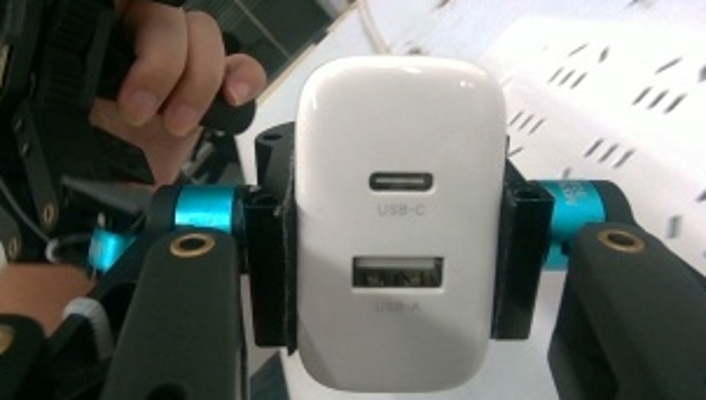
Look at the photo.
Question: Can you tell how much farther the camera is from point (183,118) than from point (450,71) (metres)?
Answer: 0.110

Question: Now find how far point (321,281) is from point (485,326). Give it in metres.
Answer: 0.030

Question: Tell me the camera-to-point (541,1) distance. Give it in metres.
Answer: 0.313

